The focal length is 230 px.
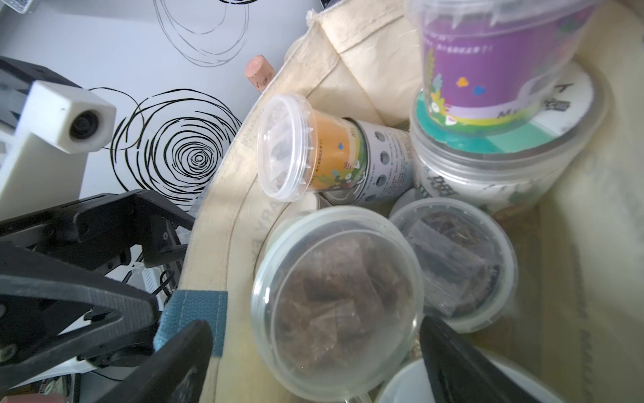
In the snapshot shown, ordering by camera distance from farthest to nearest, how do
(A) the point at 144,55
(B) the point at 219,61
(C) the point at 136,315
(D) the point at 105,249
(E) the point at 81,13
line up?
(B) the point at 219,61 > (A) the point at 144,55 > (E) the point at 81,13 > (D) the point at 105,249 > (C) the point at 136,315

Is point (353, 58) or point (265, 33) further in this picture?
point (265, 33)

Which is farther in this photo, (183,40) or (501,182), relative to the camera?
(183,40)

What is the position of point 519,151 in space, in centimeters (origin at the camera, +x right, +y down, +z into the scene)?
(9.0, -2.0, 10.0)

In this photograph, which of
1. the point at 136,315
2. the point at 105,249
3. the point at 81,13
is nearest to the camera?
the point at 136,315

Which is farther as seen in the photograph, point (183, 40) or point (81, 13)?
point (183, 40)

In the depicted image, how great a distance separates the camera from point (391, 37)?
0.511 feet

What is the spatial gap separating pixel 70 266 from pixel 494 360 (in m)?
0.214

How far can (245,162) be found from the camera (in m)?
0.197

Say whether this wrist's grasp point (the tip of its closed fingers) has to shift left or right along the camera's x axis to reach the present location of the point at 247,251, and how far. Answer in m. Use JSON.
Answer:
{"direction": "left", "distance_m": 0.059}

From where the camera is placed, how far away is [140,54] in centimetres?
44.5

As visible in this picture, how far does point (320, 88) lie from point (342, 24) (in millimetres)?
42

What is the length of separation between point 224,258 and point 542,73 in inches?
8.06

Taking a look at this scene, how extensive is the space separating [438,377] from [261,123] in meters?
0.177

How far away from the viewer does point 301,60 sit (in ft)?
0.565

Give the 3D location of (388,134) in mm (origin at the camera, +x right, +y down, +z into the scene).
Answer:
(60, -51, 185)

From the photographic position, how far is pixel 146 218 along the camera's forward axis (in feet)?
0.651

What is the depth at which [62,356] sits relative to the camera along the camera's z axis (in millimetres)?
130

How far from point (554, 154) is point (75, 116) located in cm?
24.7

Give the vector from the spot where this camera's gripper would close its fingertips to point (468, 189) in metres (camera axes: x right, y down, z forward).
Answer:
(0.084, -0.057, 0.029)

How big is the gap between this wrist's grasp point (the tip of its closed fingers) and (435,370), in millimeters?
47

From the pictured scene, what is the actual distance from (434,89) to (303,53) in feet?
0.357

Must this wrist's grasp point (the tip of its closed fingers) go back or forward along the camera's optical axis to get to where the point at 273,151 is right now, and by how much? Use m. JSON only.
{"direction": "forward", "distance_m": 0.070}

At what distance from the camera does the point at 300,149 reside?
0.140 meters

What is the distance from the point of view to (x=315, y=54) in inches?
6.74

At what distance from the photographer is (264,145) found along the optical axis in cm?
17.4

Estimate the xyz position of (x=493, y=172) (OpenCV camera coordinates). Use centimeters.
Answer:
(8.7, -1.3, 11.0)
